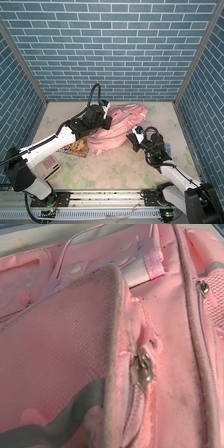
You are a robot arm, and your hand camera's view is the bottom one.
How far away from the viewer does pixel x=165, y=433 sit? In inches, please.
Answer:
4.6 inches.
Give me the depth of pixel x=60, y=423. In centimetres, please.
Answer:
10.7 centimetres.
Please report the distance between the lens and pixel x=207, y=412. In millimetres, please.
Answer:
121 millimetres.
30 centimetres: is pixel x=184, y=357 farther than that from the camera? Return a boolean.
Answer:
False
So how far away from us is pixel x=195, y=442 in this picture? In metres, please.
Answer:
0.116 metres.
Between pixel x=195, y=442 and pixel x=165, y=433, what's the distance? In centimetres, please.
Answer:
1.4 centimetres.
